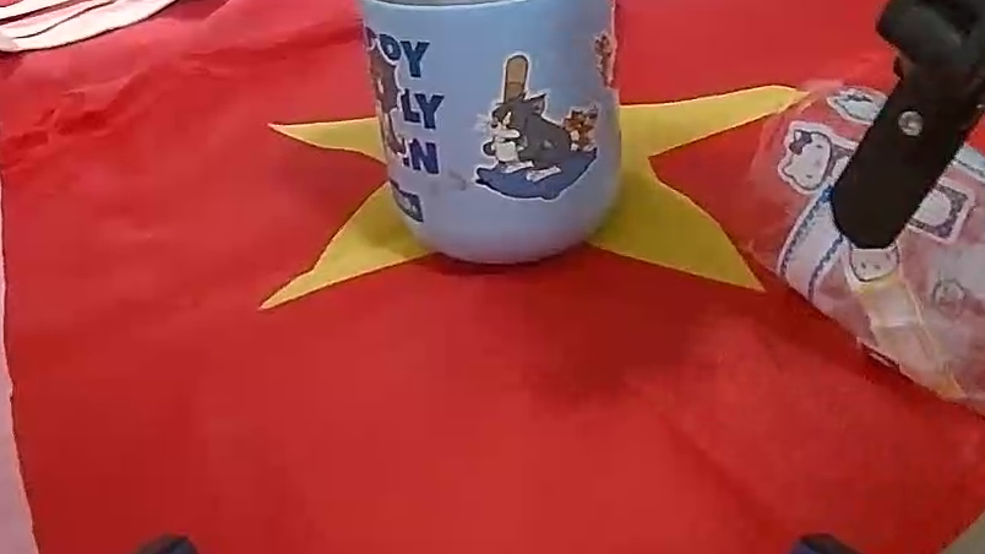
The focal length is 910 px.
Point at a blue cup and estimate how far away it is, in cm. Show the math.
Location: (490, 77)
Edge pixels: (375, 94), (614, 58)
Apparent size = √((614 − 375)² + (94 − 58)²) = 242 px
True size ≈ 7.4 cm
Distance = focal length × true size ÷ apparent size = 910 × 7.4 ÷ 242 = 27.8 cm
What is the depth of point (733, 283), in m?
0.28
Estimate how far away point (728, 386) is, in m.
0.25
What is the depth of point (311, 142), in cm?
39.8
